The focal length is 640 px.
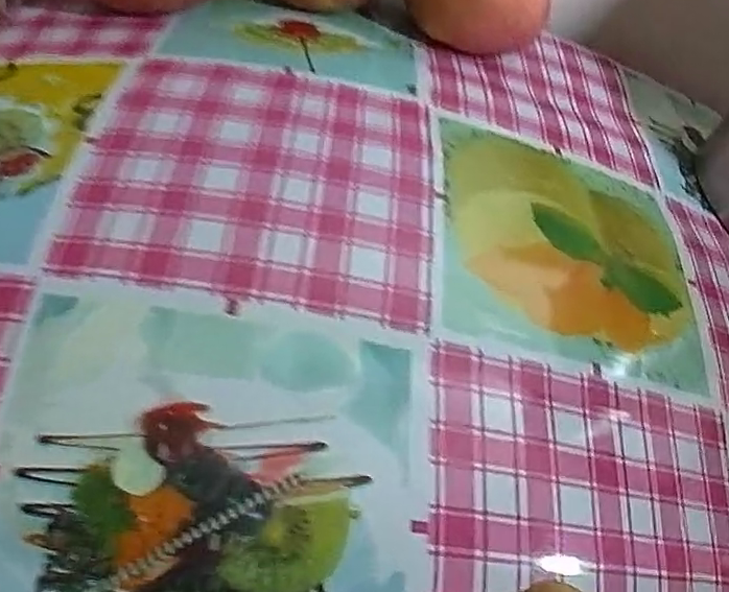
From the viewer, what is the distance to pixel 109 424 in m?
0.16

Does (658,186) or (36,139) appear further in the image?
(658,186)

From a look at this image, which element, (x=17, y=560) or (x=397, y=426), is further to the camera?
(x=397, y=426)

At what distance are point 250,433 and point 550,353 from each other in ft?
0.35

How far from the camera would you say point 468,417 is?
0.627 ft

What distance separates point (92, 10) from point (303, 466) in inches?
10.21

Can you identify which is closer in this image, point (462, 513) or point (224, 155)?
point (462, 513)

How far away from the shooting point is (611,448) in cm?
20.0

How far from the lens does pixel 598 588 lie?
6.62 inches

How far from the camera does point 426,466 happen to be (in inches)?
7.00

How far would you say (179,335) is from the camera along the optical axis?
0.600ft

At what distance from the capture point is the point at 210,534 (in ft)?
0.50

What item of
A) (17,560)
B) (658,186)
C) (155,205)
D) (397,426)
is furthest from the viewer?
(658,186)

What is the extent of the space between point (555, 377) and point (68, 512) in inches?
6.18

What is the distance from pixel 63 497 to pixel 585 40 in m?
0.39

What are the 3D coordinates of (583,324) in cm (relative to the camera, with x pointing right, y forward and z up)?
(8.0, 22.7, -0.7)

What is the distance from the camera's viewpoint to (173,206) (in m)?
0.21

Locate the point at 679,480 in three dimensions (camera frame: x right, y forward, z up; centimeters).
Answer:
(11.2, 20.0, -5.9)

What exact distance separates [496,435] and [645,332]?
0.09 m

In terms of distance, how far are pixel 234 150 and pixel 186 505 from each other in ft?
0.44

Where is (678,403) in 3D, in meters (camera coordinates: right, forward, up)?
(0.119, 0.221, -0.034)

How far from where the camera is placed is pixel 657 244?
0.889 feet

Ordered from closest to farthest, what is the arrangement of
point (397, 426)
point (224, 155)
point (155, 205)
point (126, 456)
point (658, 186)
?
point (126, 456)
point (397, 426)
point (155, 205)
point (224, 155)
point (658, 186)
